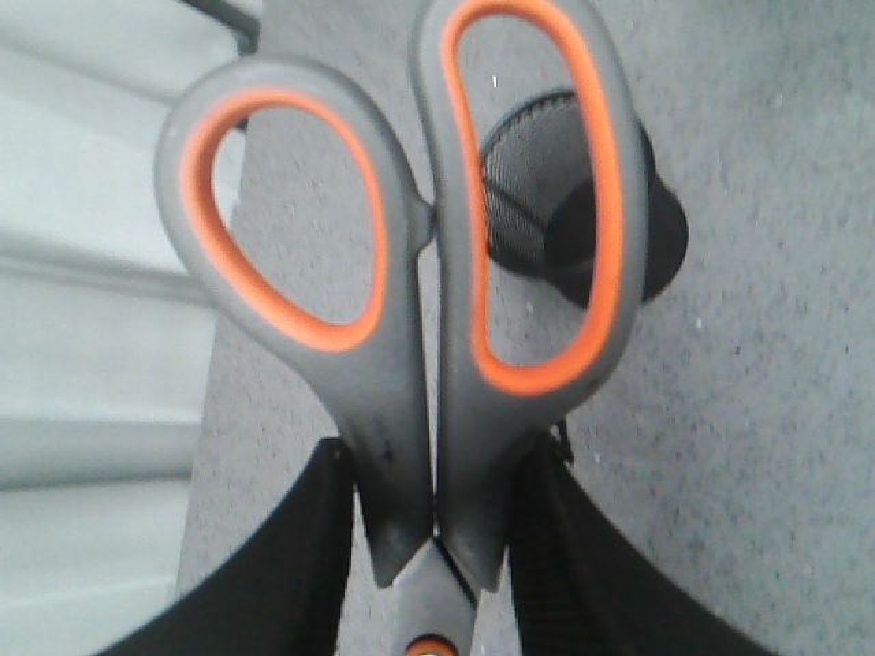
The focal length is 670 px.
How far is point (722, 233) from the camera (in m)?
0.361
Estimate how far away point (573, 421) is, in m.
0.378
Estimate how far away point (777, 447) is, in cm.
32.6
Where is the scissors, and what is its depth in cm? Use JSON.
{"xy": [435, 536], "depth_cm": 11.2}
